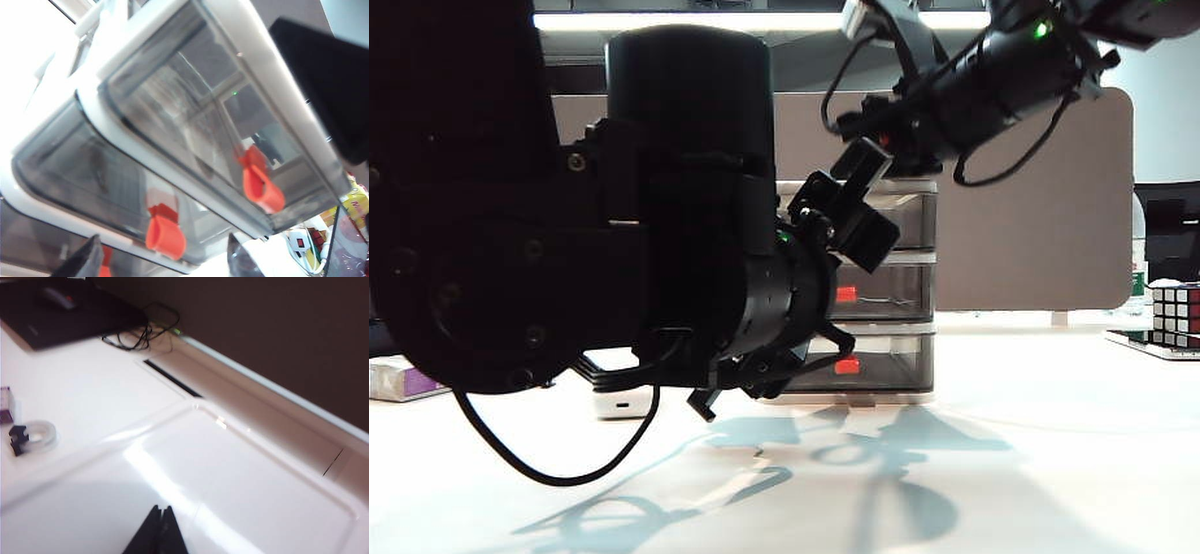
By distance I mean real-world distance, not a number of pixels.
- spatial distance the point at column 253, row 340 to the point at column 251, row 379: 8.0 cm.
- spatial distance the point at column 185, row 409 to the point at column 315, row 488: 21.3 cm.
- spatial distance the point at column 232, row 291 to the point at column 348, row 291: 18.5 cm.
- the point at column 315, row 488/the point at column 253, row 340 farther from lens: The point at column 253, row 340.
